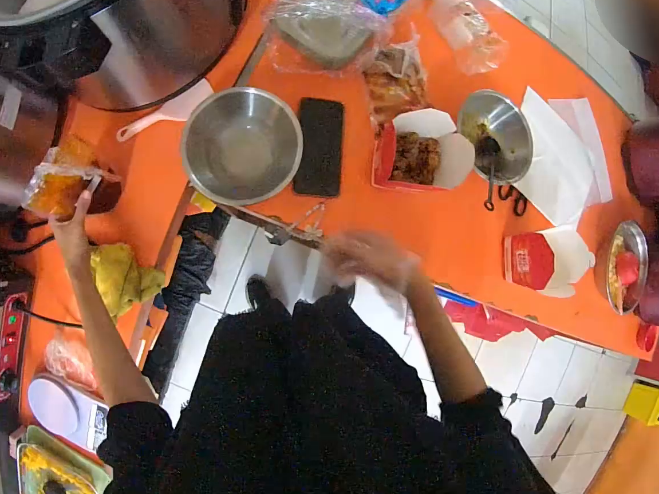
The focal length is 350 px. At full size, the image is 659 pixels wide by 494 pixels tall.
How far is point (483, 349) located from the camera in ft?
4.933

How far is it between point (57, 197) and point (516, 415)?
2.159 metres

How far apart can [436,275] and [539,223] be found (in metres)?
0.279

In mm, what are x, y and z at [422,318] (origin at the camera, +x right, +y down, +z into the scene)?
(118, 92, 432)

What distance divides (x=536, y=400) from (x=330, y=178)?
1897 mm

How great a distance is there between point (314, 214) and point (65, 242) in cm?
38.7

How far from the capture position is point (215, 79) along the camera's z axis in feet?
1.764

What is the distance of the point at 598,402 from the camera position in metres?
1.786

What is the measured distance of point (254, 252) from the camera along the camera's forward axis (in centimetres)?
136.4

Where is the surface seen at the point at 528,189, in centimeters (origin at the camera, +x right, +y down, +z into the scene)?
(41.6, -11.0, 64.2)

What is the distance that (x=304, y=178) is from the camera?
55.8 centimetres

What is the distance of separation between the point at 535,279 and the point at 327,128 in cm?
44.3

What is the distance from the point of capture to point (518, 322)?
114.5cm

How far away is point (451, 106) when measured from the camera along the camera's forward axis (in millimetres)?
582

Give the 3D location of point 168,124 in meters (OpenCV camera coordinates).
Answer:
(-0.259, -0.193, 0.500)

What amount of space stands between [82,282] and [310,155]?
39.8cm

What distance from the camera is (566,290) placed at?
0.512m

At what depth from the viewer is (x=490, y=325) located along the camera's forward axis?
3.788 ft
